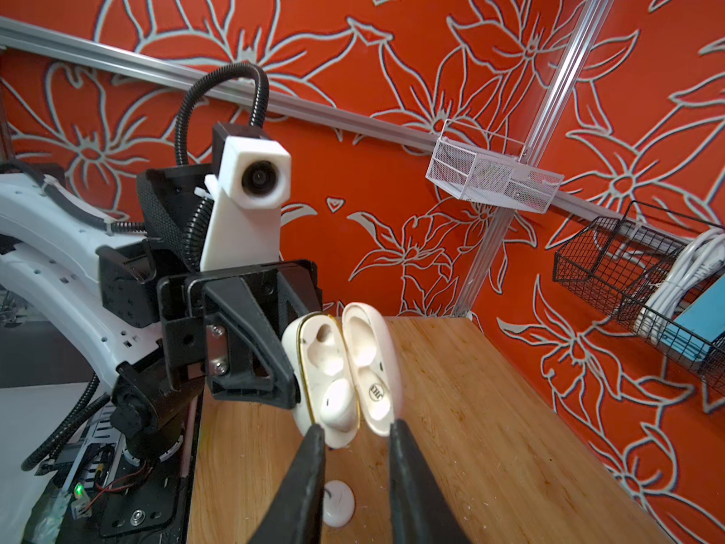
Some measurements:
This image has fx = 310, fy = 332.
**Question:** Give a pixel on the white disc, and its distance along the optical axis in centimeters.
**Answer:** (339,506), 40 cm

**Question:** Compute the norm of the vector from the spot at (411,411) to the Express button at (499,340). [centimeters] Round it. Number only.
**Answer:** no Express button visible

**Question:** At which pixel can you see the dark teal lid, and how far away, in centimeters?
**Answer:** not visible

